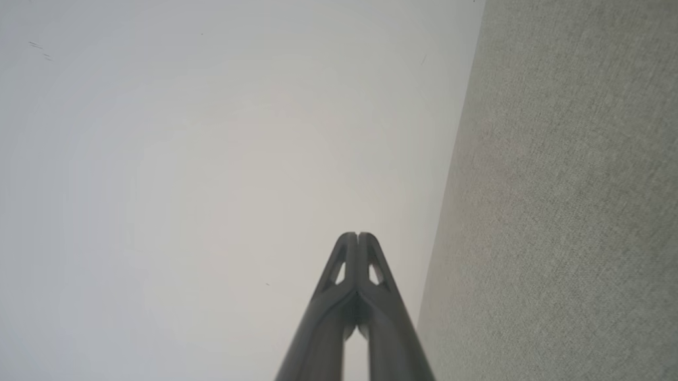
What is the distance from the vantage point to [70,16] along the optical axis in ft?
1.435

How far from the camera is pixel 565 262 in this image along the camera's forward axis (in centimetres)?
18.2

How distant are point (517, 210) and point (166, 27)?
49.6 cm

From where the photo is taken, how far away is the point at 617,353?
0.146 metres

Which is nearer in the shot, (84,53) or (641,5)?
(641,5)

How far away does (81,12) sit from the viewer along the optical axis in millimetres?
437

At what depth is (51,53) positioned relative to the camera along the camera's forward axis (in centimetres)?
45.5

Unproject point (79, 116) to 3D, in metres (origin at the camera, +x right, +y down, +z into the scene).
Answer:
(-0.392, -0.112, 0.494)

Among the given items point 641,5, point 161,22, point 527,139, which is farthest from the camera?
point 161,22

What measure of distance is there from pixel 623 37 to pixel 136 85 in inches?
21.90

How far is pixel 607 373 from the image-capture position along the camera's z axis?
0.151 metres

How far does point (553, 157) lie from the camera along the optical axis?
0.191 metres

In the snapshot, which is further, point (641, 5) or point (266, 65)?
point (266, 65)

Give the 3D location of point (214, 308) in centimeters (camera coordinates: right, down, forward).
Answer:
(-24.5, 23.2, 64.8)

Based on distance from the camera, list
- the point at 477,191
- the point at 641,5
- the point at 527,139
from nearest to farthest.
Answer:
the point at 641,5 → the point at 527,139 → the point at 477,191

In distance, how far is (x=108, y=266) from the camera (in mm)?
598

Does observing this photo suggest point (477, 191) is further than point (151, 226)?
No

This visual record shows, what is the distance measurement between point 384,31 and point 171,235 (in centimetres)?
49.2

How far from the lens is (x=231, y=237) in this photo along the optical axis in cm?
59.1

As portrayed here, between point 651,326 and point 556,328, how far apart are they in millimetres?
65

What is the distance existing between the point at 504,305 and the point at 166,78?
1.693 ft

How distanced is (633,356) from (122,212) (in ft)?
2.154

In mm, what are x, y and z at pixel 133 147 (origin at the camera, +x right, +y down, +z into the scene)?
(-323, -68, 516)
